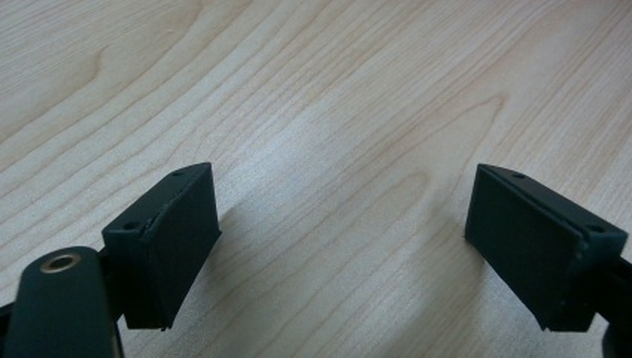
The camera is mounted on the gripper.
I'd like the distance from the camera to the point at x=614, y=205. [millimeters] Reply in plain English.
Approximately 106 mm.
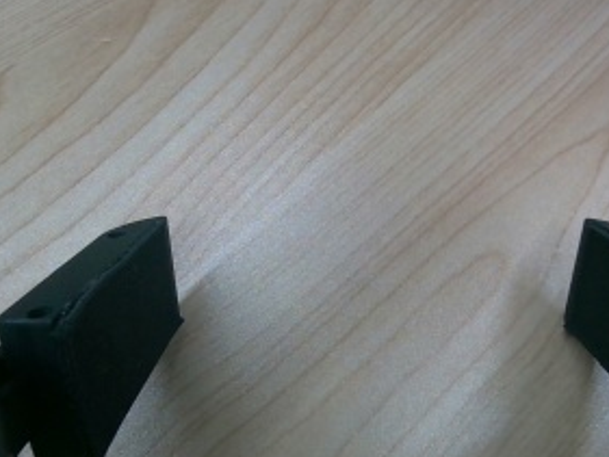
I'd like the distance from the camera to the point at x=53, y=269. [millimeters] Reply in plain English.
Approximately 109 mm.
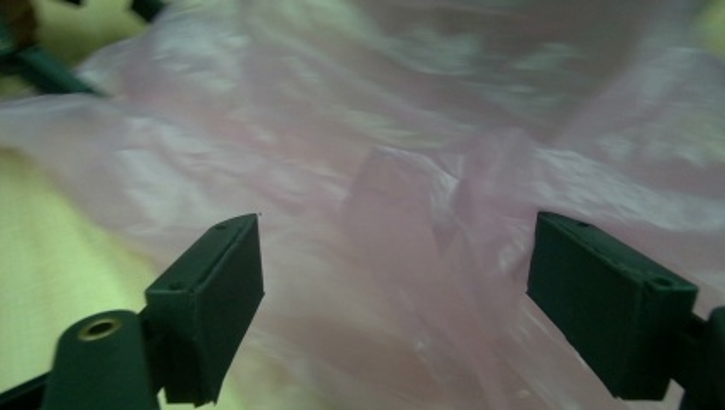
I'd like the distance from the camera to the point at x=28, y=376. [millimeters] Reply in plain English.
Approximately 128 mm.
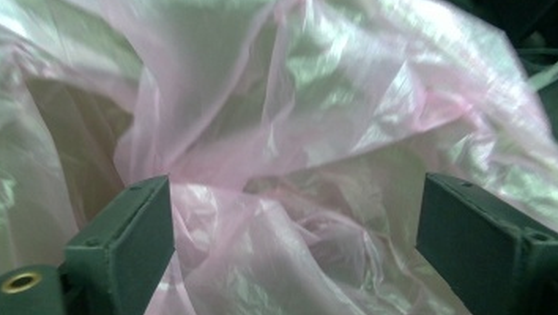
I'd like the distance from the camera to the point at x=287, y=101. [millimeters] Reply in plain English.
Approximately 113 mm.
